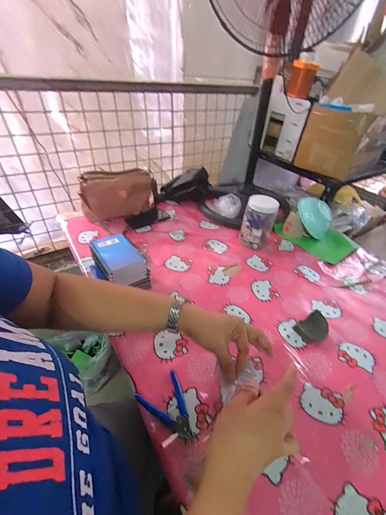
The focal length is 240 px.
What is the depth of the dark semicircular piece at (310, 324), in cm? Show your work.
Edges: (301, 338), (326, 319)
Actual span across the line of sight ≈ 7.6 cm
Span in pixels = sqrt((326 - 301)^2 + (338 - 319)^2) = 31 px
Depth = focal length * actual span / span in pixels = 240 * 7.6 / 31 = 58.8 cm
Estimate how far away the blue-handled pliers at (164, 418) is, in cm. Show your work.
Edges: (135, 394), (192, 436)
Actual span across the line of sight ≈ 13.1 cm
Span in pixels = sqrt((192 - 135)^2 + (436 - 394)^2) = 71 px
Depth = focal length * actual span / span in pixels = 240 * 13.1 / 71 = 44.3 cm
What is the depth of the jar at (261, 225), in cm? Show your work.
Edges: (266, 195), (252, 248)
Actual span across the line of sight ≈ 18.6 cm
Span in pixels = sqrt((266 - 252)^2 + (248 - 195)^2) = 55 px
Depth = focal length * actual span / span in pixels = 240 * 18.6 / 55 = 81.2 cm
